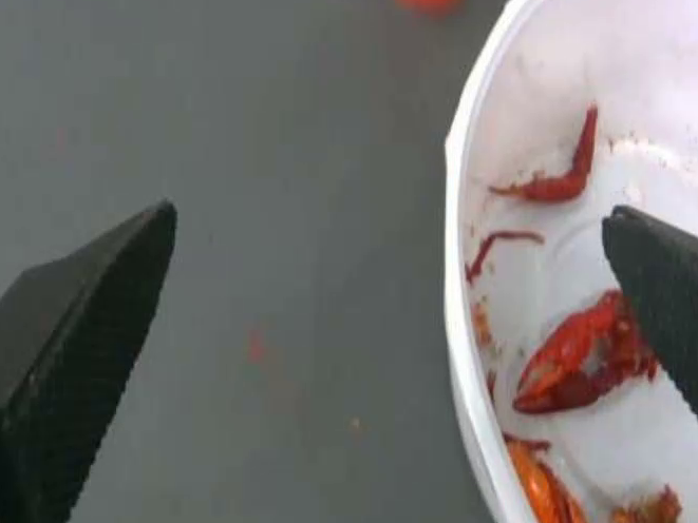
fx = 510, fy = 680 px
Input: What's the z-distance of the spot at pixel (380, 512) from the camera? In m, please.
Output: The camera is 0.214 meters from the spot at pixel (380, 512).
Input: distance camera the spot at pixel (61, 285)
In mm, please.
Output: Its depth is about 90 millimeters.
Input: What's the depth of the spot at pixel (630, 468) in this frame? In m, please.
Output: Estimated at 0.226 meters.
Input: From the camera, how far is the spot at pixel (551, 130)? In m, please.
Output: Its depth is about 0.250 meters.
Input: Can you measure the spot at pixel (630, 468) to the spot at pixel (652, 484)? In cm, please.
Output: Somewhere around 1.0 centimeters.
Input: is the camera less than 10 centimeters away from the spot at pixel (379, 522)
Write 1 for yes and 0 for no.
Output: 0
